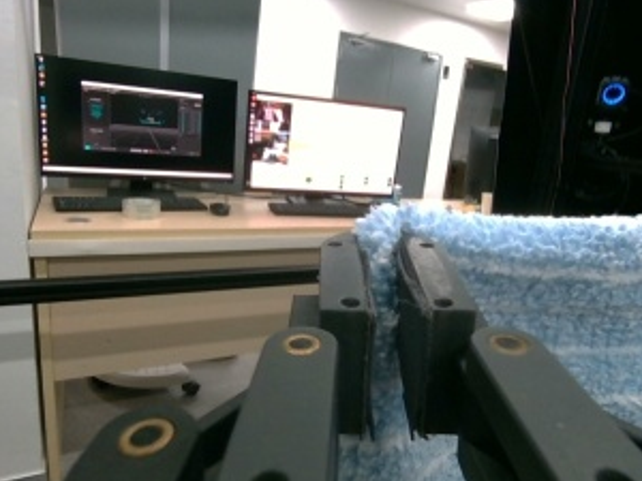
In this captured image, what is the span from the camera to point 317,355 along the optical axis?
69 millimetres

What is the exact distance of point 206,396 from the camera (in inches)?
68.45

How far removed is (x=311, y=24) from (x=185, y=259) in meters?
4.030

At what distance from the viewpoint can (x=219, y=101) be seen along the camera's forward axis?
1.594 metres

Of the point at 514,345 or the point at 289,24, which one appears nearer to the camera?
the point at 514,345

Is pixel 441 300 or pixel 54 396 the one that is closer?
pixel 441 300

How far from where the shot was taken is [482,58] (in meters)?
5.795

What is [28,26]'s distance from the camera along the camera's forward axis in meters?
1.260

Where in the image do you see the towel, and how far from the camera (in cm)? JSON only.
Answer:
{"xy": [570, 300], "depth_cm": 13.6}

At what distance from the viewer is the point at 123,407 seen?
1625mm

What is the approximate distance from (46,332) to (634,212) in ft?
5.364

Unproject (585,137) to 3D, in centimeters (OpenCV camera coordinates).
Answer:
(79.5, -30.9, 137.6)

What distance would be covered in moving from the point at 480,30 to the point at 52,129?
219.09 inches

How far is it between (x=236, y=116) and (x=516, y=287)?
1602mm

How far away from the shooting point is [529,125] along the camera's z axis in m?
1.344

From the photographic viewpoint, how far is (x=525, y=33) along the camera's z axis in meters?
1.262

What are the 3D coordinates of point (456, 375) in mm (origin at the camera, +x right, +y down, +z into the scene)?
(23, 23, 77)
